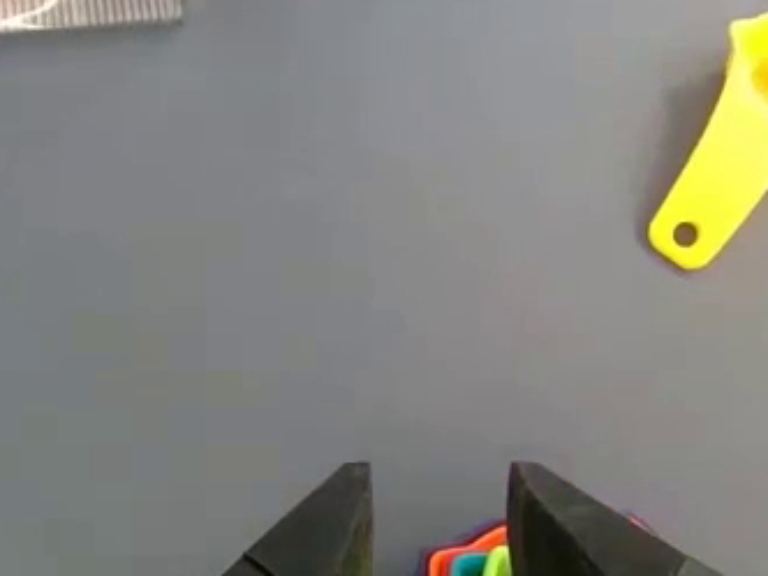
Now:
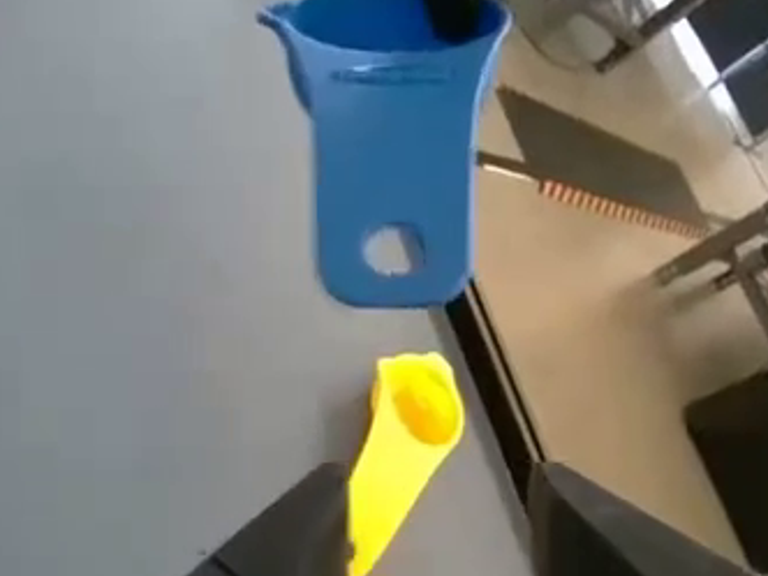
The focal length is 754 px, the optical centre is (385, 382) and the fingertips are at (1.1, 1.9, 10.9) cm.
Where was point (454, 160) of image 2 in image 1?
out of view
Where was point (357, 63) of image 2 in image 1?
out of view
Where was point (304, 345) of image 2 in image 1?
[651, 9]
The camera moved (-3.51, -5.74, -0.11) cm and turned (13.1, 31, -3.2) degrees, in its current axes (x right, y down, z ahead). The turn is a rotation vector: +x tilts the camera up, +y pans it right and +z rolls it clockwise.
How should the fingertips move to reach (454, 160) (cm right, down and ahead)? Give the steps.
Match in image 1: out of view, so can't triangulate
Depth by eye ≈ 14.6 cm
Right of the camera = (x − centre x) × depth ÷ focal length = (454 − 385) × 14.6 ÷ 754 = 1.3 cm
Down from the camera = (y − centre y) × depth ÷ focal length = (160 − 382) × 14.6 ÷ 754 = -4.3 cm
From the fingertips = (right, down, depth) − fingertips = (1.3, -4.3, 14.6) − (1.1, 1.9, 10.9) = (0.2, -6.2, 3.7) cm
Between the fingers? no
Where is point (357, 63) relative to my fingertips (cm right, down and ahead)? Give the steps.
Match in image 1: out of view, so can't triangulate
Depth by eye ≈ 16.2 cm
Right of the camera = (x − centre x) × depth ÷ focal length = (357 − 385) × 16.2 ÷ 754 = -0.6 cm
Down from the camera = (y − centre y) × depth ÷ focal length = (63 − 382) × 16.2 ÷ 754 = -6.9 cm
From the fingertips = (right, down, depth) − fingertips = (-0.6, -6.9, 16.2) − (1.1, 1.9, 10.9) = (-1.7, -8.8, 5.3) cm
Between the fingers? no
